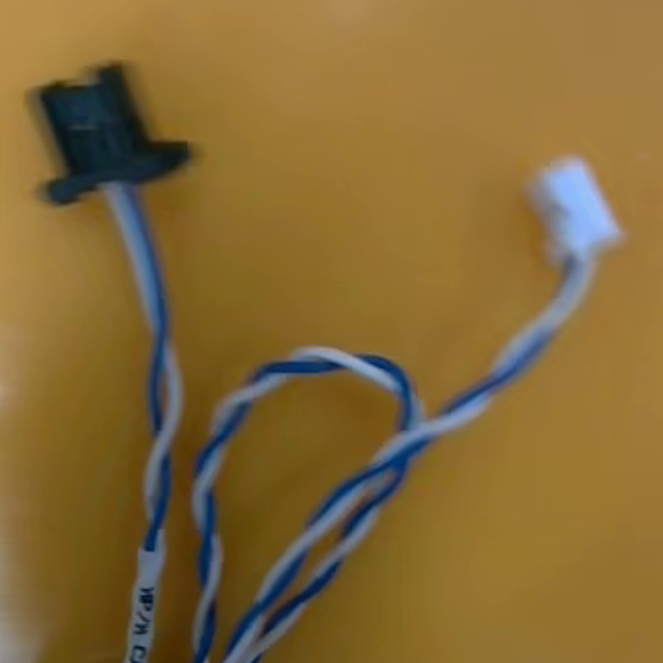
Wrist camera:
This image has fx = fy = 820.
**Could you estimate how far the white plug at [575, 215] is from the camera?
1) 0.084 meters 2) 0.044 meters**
1

